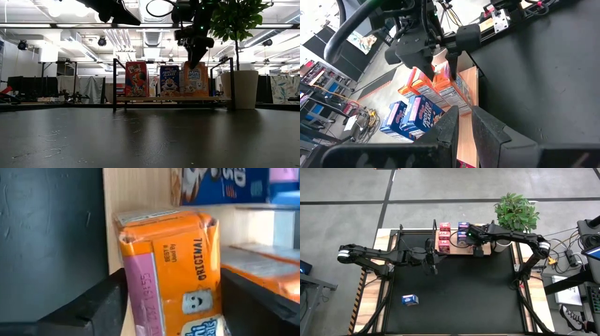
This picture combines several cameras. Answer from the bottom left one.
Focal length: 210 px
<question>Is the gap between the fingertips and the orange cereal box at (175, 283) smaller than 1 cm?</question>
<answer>nope</answer>
